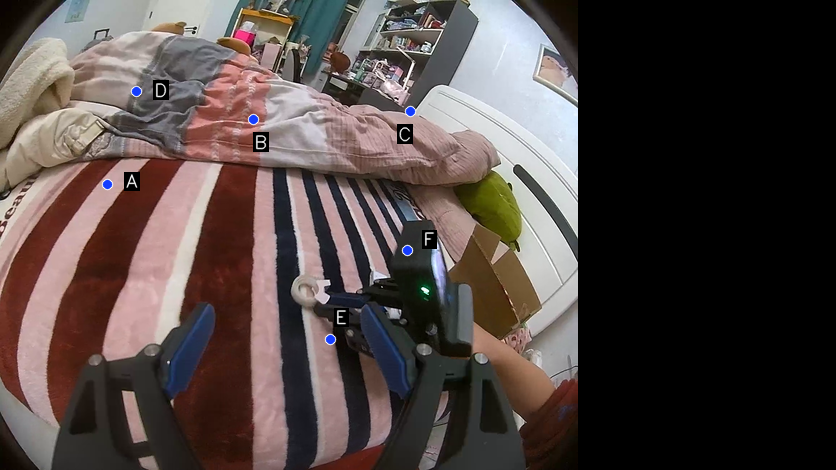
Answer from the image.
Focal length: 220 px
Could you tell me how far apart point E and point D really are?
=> 0.592 m.
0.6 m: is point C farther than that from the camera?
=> Yes.
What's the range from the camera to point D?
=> 0.311 m.
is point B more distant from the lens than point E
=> Yes.
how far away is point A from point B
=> 0.311 m.
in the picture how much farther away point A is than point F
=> 0.118 m.
